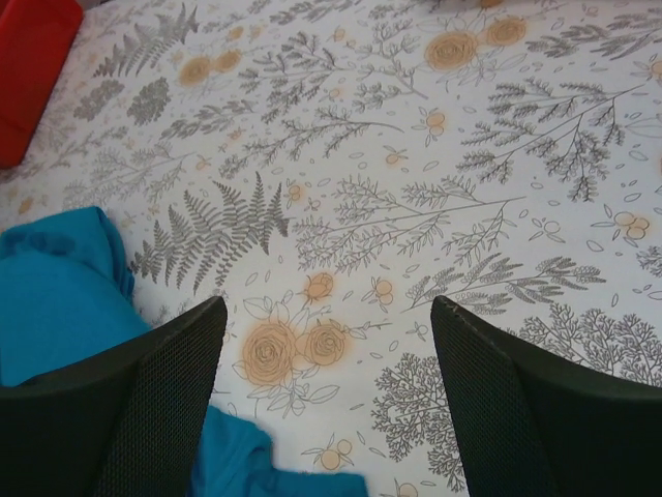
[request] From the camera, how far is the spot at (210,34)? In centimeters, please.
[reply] about 43.8cm
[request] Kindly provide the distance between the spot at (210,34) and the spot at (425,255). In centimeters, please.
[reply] about 35.5cm
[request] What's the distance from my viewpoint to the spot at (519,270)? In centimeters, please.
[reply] about 23.5cm
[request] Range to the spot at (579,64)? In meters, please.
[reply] about 0.269m
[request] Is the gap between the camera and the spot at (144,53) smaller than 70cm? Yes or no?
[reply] yes
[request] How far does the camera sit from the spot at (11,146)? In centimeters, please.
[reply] about 46.6cm
